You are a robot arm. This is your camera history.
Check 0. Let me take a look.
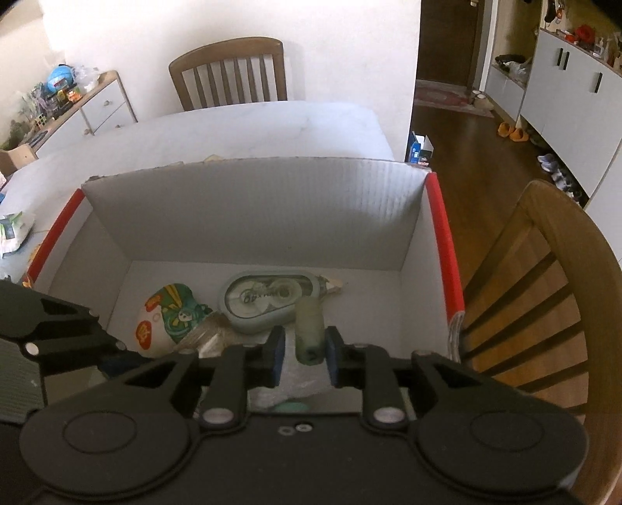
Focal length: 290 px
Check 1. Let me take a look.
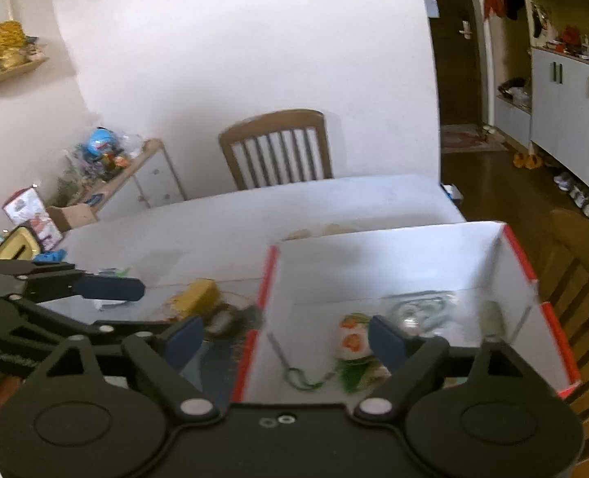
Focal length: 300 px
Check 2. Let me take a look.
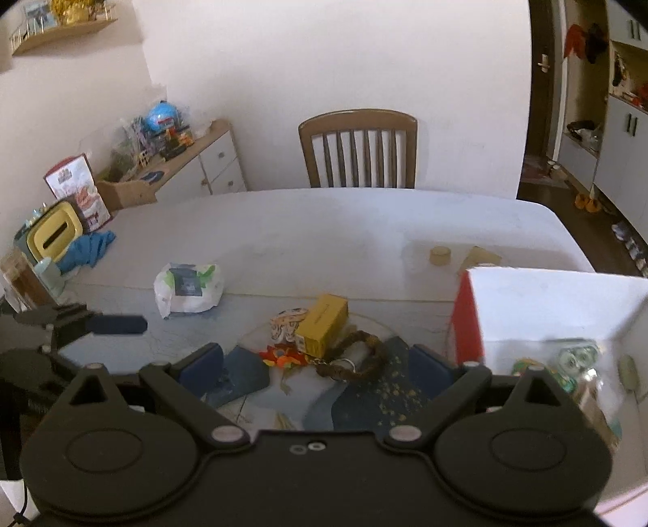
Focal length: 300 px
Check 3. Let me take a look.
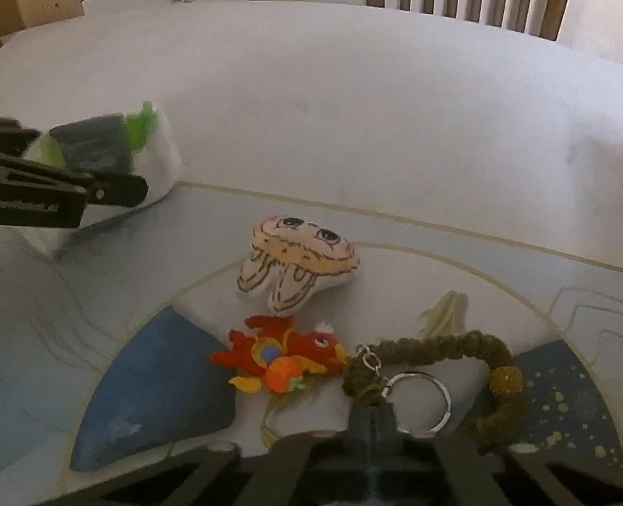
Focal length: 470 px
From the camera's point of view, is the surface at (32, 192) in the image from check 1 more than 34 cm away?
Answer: Yes
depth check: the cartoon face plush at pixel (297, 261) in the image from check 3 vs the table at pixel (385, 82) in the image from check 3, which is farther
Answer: The farther one is the table.
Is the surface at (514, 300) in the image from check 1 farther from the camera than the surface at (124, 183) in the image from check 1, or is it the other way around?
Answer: That would be the surface at (124, 183) in the image from check 1.
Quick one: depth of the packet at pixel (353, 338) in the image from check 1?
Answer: 30 cm, roughly.
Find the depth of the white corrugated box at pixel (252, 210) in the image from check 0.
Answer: Approximately 20 cm.
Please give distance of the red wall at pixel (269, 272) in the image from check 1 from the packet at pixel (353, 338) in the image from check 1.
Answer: Roughly 11 cm in a straight line.
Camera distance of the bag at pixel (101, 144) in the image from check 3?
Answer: Roughly 25 cm from the viewpoint.
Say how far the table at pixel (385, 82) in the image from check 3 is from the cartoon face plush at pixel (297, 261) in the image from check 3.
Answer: Roughly 21 cm in a straight line.
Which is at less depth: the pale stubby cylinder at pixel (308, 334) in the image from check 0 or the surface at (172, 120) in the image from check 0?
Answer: Looks like the pale stubby cylinder at pixel (308, 334) in the image from check 0.
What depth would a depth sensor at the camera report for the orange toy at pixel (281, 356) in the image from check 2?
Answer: I'd say 32 cm.
